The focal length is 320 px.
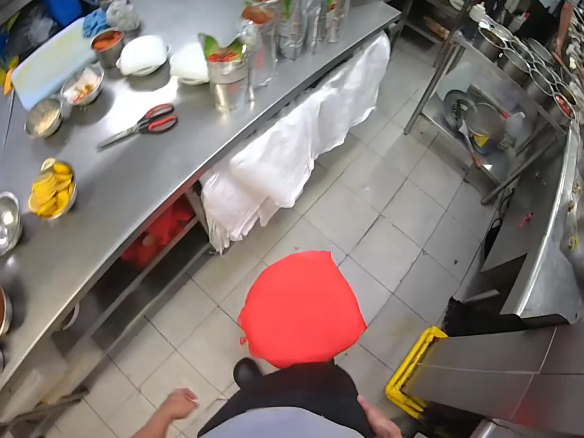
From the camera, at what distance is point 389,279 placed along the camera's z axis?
1512mm

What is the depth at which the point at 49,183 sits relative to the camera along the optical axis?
58.5cm

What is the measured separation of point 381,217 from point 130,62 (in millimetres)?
1357

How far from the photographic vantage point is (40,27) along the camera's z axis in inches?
57.78

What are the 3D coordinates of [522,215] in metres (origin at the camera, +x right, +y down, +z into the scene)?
(0.988, -0.015, 1.095)

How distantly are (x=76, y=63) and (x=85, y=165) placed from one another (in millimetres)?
387

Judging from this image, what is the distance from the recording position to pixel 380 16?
1.032 m

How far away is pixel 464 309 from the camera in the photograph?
56.28 inches

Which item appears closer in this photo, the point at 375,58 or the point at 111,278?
the point at 111,278

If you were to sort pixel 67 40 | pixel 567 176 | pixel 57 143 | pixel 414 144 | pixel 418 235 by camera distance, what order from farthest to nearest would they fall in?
pixel 414 144, pixel 418 235, pixel 567 176, pixel 67 40, pixel 57 143

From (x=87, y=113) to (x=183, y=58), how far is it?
1.089ft

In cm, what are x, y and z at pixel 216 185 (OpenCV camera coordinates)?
(-20.9, -9.3, 86.2)

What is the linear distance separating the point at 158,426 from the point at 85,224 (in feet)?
1.653

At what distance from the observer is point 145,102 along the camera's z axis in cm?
78.5

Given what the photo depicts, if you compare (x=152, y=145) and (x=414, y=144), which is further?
(x=414, y=144)

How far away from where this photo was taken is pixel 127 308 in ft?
4.003

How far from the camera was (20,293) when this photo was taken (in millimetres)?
578

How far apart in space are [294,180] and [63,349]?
0.990 metres

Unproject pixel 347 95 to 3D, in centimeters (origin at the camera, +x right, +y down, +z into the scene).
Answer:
(22.8, -49.1, 119.1)

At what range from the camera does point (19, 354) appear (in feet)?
1.691

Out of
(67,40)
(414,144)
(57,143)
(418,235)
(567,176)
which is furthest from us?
(414,144)

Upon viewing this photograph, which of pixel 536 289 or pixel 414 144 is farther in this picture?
pixel 414 144

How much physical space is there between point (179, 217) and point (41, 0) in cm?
234.0
